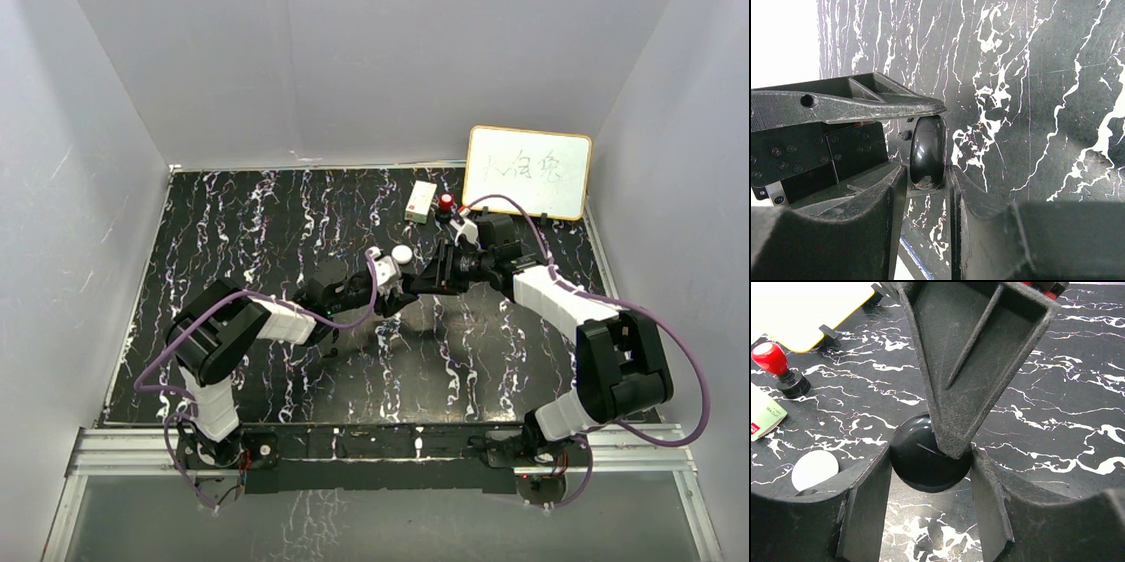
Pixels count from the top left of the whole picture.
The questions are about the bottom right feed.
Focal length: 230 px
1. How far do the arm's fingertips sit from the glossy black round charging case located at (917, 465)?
It's 0.9 inches.
